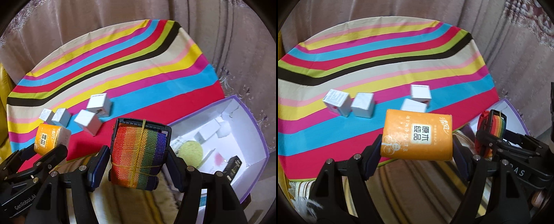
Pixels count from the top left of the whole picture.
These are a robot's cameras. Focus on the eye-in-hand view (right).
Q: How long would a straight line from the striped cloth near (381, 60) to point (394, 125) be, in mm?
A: around 343 mm
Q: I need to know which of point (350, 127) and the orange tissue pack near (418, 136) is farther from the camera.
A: point (350, 127)
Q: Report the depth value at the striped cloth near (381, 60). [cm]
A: around 35.8 cm
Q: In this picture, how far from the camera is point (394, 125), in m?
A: around 0.101 m
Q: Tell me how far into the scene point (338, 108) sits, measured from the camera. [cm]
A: around 17.8 cm
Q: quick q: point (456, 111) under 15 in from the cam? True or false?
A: true
